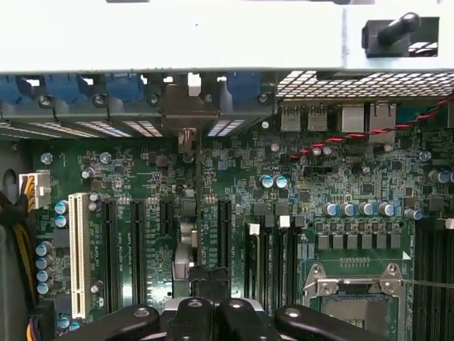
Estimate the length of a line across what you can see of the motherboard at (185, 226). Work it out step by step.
True span ≈ 27.6 cm
Opposite edges: (37, 222), (416, 233)
Span in pixels = √((416 − 37)² + (233 − 222)²) = 379 px
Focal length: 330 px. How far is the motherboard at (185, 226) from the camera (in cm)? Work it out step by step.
Distance = focal length × true span ÷ span in pixels = 330 × 27.6 ÷ 379 = 24.0 cm
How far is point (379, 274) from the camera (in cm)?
23.7
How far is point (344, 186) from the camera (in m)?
0.234
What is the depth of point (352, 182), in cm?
23.4
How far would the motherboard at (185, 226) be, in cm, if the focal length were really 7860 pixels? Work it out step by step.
Distance = focal length × true span ÷ span in pixels = 7860 × 27.6 ÷ 379 = 572.4 cm
